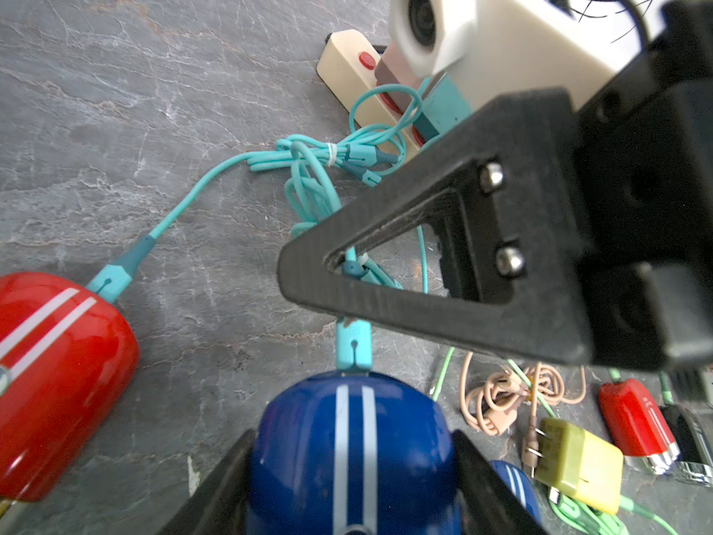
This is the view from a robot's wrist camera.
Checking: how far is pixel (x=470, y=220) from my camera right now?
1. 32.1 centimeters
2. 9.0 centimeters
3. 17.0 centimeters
2
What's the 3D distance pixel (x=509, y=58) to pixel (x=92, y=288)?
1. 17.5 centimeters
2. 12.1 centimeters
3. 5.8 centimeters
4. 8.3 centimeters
1
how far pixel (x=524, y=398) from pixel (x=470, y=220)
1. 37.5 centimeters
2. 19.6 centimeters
2
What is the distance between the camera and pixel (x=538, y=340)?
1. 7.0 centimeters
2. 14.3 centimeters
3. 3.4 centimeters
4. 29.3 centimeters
1
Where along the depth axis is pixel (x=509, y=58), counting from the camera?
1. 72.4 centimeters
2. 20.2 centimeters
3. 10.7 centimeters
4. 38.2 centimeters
3
